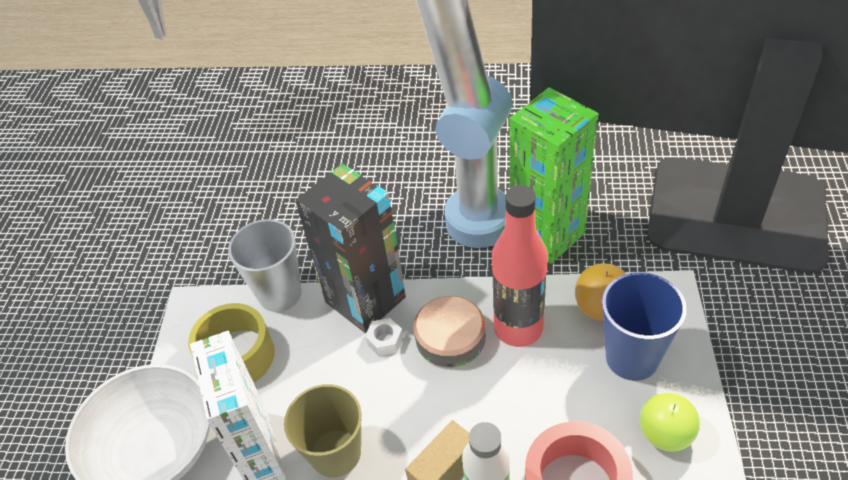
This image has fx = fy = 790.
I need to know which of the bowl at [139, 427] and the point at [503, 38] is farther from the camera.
the point at [503, 38]
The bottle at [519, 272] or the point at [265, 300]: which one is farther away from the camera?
the point at [265, 300]
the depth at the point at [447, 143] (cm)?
93.5 centimeters
